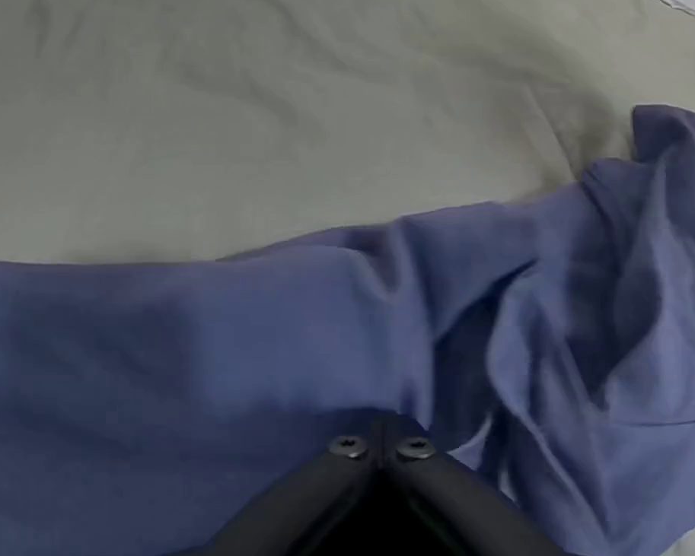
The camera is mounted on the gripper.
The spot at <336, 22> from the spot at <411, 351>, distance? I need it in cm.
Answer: Roughly 22.6 cm.
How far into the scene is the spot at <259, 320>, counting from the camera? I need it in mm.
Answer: Roughly 121 mm.
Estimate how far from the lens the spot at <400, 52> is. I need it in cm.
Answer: Roughly 23.3 cm.
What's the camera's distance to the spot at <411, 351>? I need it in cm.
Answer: Roughly 12.4 cm.
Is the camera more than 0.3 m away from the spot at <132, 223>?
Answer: No.
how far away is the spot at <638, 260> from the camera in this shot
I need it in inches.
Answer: Roughly 5.0 in.
